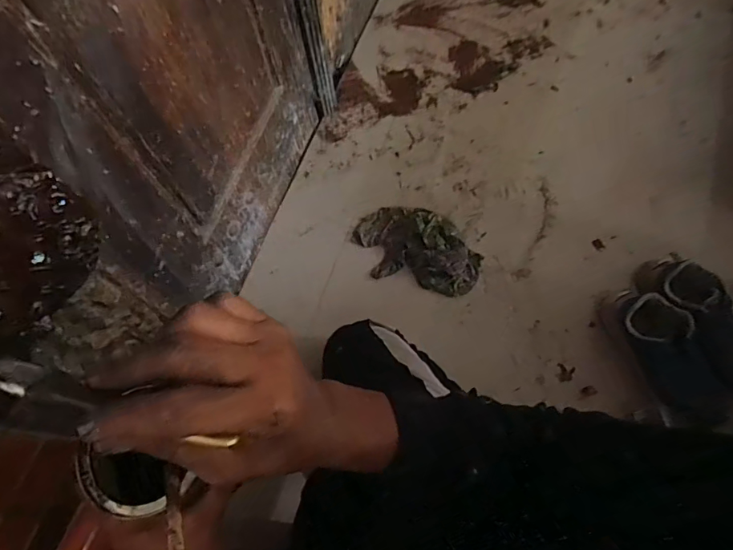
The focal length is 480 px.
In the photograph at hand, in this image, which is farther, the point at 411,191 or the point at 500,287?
the point at 411,191

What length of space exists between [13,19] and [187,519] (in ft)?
1.42

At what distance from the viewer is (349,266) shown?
3.190ft

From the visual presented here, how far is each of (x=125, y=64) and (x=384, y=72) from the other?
0.73 metres

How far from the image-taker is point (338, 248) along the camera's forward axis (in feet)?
3.25

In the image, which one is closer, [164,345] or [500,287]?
[164,345]

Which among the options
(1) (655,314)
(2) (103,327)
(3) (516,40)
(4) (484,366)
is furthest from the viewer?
(3) (516,40)

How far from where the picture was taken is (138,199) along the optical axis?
0.62 m

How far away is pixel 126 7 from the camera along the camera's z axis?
51.3cm

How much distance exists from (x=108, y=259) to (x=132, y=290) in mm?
118

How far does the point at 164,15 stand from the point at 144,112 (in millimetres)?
115

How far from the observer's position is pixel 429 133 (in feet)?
3.50

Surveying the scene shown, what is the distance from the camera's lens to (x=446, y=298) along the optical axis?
933 mm

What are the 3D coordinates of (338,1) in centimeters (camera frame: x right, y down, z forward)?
(-5.9, -58.8, 104.0)

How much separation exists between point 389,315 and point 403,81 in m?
0.56

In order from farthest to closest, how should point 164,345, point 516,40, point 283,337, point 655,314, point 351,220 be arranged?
point 516,40 > point 351,220 > point 655,314 > point 283,337 > point 164,345

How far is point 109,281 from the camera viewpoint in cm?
46.3

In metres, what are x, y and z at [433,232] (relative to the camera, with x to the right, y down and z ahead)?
(0.131, -0.082, 0.947)

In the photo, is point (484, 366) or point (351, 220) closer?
point (484, 366)

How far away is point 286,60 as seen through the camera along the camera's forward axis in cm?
88.3

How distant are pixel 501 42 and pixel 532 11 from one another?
0.13 metres

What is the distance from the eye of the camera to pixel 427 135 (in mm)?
1066

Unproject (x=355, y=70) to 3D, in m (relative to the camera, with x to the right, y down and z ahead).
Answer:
(-0.026, -0.486, 1.149)
